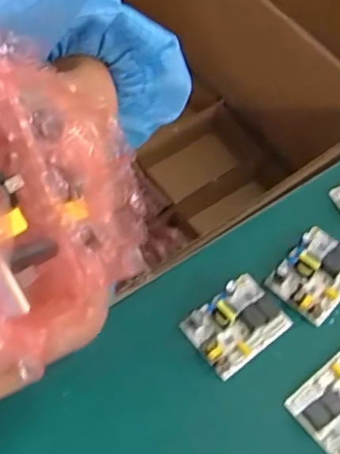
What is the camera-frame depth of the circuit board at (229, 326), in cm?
48.9
